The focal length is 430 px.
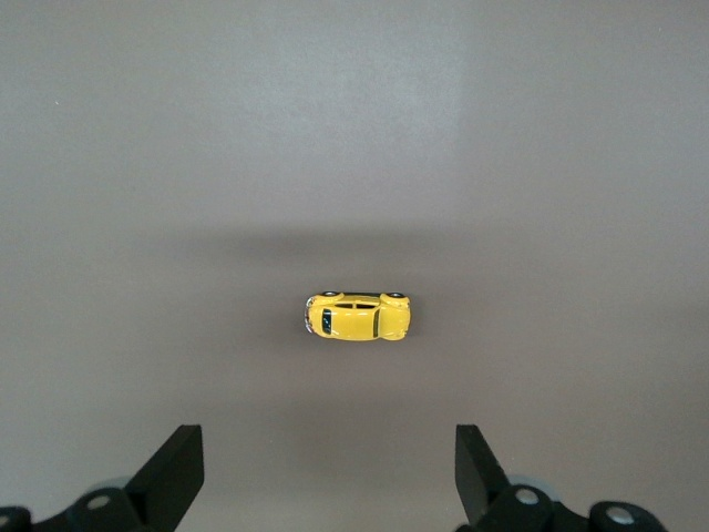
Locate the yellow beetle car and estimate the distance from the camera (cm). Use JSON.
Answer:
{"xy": [358, 317], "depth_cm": 42.2}

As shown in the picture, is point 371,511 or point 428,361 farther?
point 371,511

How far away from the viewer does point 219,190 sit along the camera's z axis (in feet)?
1.394

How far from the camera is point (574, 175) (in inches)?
16.99

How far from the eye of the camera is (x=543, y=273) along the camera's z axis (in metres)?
0.455

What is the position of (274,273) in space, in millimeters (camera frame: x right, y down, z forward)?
(-87, 2, 447)

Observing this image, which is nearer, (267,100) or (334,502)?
(267,100)

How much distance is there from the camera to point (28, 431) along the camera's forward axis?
48.2cm

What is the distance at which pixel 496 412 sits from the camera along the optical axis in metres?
0.493

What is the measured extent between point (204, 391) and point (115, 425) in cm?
11.2

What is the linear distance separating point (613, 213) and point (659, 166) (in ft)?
0.206

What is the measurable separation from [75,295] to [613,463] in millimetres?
643

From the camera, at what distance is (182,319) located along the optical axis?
1.496 ft

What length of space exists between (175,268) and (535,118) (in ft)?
1.285

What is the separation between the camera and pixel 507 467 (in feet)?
1.678

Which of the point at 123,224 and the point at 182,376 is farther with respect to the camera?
the point at 182,376

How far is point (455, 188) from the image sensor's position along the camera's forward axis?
43.2 centimetres

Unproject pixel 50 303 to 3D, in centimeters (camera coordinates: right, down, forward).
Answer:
(-32.3, 3.4, 44.7)
